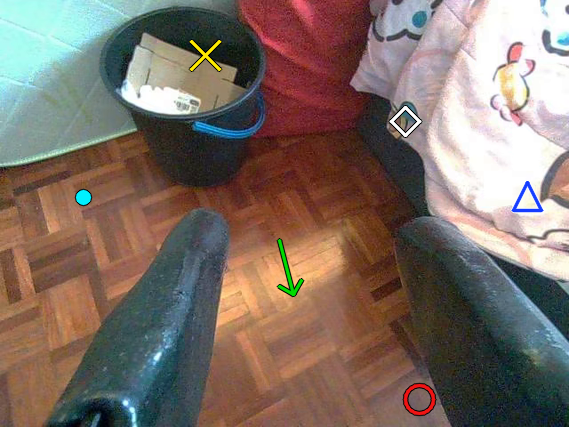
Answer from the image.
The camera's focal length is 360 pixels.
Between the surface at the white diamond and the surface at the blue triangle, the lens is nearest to the surface at the blue triangle.
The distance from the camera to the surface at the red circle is 69.7 cm.
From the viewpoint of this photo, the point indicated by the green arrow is 77.2 cm away.
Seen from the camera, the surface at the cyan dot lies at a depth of 83.6 cm.
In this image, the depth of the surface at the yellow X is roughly 79.8 cm.
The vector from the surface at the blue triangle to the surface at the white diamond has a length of 27.8 cm.
